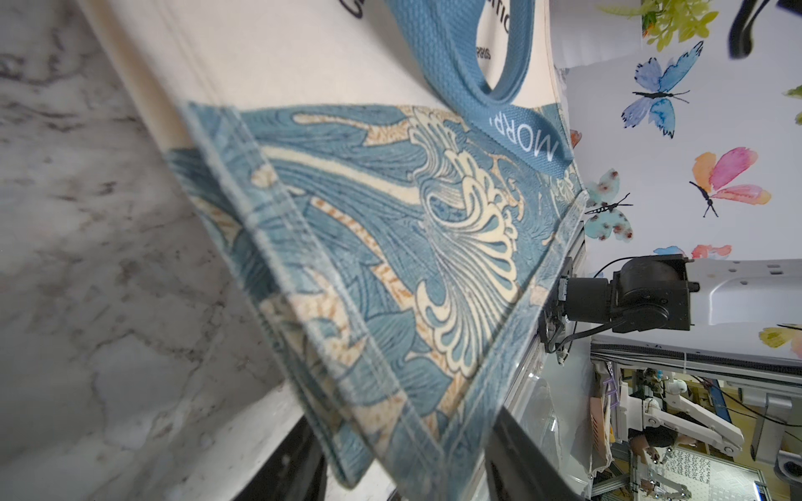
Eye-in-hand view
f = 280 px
The canvas bag at (x=371, y=209): how far in front of the fingers, along the direction the hand points?
0.012 metres
How far is the blue handle at (x=438, y=25) beyond where the jaws currently end, along the gripper axis?
(a) 0.617 metres
(b) 0.058 metres
(c) 0.128 metres
(d) 0.281 metres
b
Tell me how to nudge the arm so it's aiming right at the blue handle at (x=438, y=25).
(a) right: 0.012 metres and down: 0.111 metres
(b) right: 0.012 metres and up: 0.111 metres
b
Robot, how far up or down in your own frame do you need to shift to line up with the canvas bag at (x=371, y=209)?
(a) up: 0.064 metres
(b) down: 0.064 metres
a
